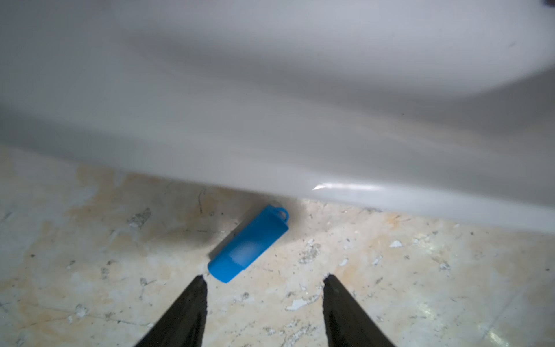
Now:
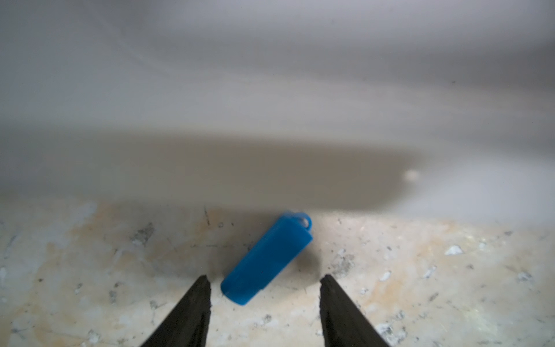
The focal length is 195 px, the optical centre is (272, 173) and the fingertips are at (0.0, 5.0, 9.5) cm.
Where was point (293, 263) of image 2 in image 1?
[271, 249]
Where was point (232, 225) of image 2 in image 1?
[222, 214]
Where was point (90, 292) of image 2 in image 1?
[82, 269]
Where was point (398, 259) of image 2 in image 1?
[354, 249]
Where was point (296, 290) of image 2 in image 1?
[271, 272]
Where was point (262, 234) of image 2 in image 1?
[247, 224]
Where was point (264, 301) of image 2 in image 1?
[244, 281]
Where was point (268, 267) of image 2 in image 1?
[250, 252]
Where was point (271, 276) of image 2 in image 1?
[252, 259]
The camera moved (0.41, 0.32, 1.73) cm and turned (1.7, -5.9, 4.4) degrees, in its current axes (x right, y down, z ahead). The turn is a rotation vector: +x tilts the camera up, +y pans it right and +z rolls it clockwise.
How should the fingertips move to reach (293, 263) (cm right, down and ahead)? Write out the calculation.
In image 1: (271, 249)
Lens distortion: small
Corrected for the turn = (271, 249) rotated by (-1.7, 5.9, -4.4) degrees = (297, 255)
Shift in y = 255 − 263 = -8 px, too small to triangulate
Depth ≈ 9.8 cm
Right of the camera ≈ 1.1 cm
Down from the camera ≈ 4.2 cm
Offset = (right, down, depth) − fingertips = (1.1, 4.2, 9.8) − (0.0, 5.0, 9.5) = (1.1, -0.8, 0.3) cm
Between the fingers? maybe
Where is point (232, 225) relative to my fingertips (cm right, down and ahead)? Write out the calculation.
In image 1: (222, 214)
Lens distortion: small
Corrected for the turn = (222, 214) rotated by (-1.7, 5.9, -4.4) degrees = (246, 222)
Shift in x = 246 − 232 = 14 px
Pixels from centre = 246 − 272 = -26 px
Depth = (focal length × move right − pixels from centre × move ahead) / shift = (195 × 0.41 − (-26) × 1.73) / 14 = (79.95 − (-44.98)) / 14 = 124.93 / 14 = 8.9 cm
Right of the camera ≈ -1.8 cm
Down from the camera ≈ 2.2 cm
Offset = (right, down, depth) − fingertips = (-1.8, 2.2, 8.9) − (0.0, 5.0, 9.5) = (-1.8, -2.8, -0.6) cm
Between the fingers? no
